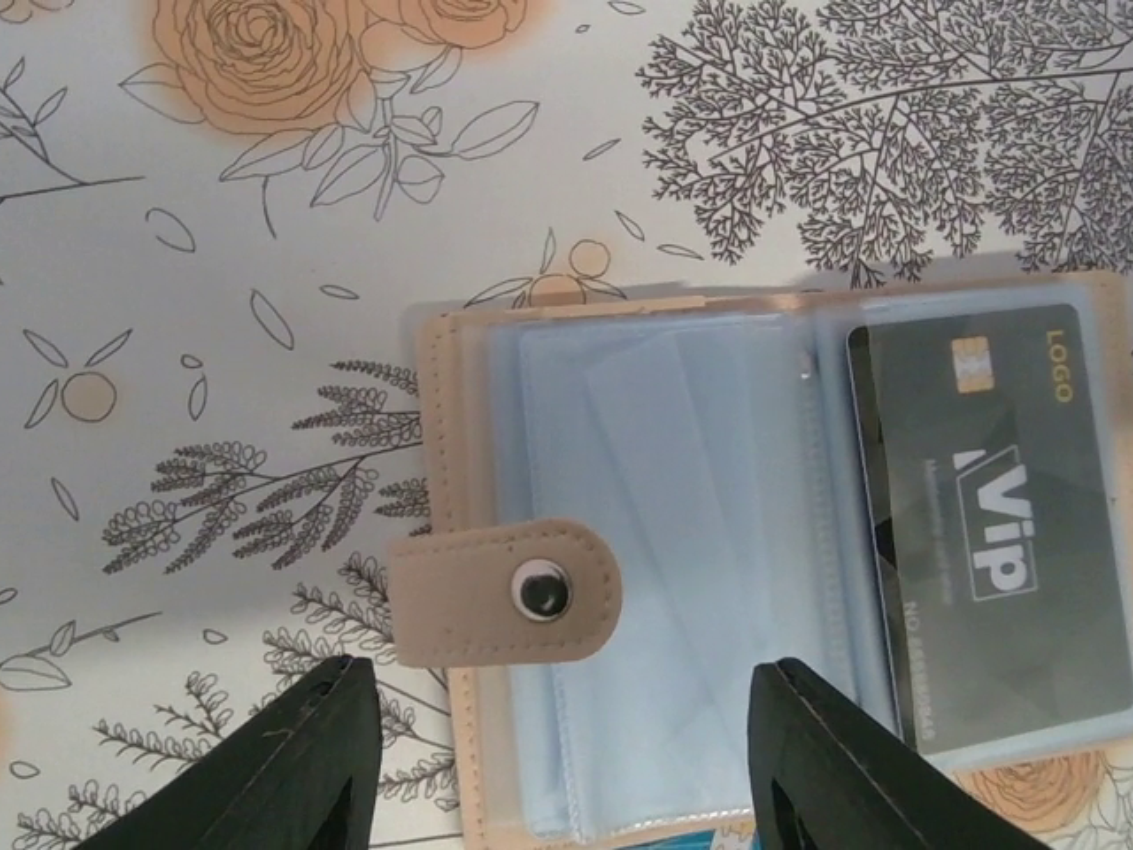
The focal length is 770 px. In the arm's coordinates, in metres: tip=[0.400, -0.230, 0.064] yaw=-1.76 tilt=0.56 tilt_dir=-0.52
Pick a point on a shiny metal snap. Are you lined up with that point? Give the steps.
Shiny metal snap: at (542, 585)
Where the gripper would land: (541, 664)
Gap right in the picture: about 0.000 m
Gap up in the picture: about 0.012 m
Picture right, in the arm's axes = (cos(yaw), sin(yaw)) = (cos(-1.76), sin(-1.76)) = (-0.188, -0.982)
Picture up, in the arm's axes = (-sin(yaw), cos(yaw)) = (0.982, -0.188)
Move = gap right * picture right + gap up * picture up = 0.000 * (-0.188, -0.982) + 0.012 * (0.982, -0.188) = (0.012, -0.002) m
Goal = tip + move = (0.400, -0.230) + (0.012, -0.002) = (0.412, -0.232) m
Distance to move = sqrt(0.012^2 + (-0.002)^2) = 0.012 m
Lined up (within 0.02 m)? 0.012 < 0.02, so yes
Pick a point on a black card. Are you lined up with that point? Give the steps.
Black card: at (1011, 659)
Where the gripper would land: (541, 664)
Gap right in the picture: about 0.099 m
Gap up in the picture: about -0.008 m
Picture right, in the arm's axes = (cos(yaw), sin(yaw)) = (cos(-1.76), sin(-1.76)) = (-0.188, -0.982)
Picture up, in the arm's axes = (-sin(yaw), cos(yaw)) = (0.982, -0.188)
Move = gap right * picture right + gap up * picture up = 0.099 * (-0.188, -0.982) + (-0.008) * (0.982, -0.188) = (-0.026, -0.096) m
Goal = tip + move = (0.400, -0.230) + (-0.026, -0.096) = (0.374, -0.326) m
Distance to move = sqrt((-0.026)^2 + (-0.096)^2) = 0.099 m
Lined up (within 0.02 m)? 0.099 >= 0.02, so no
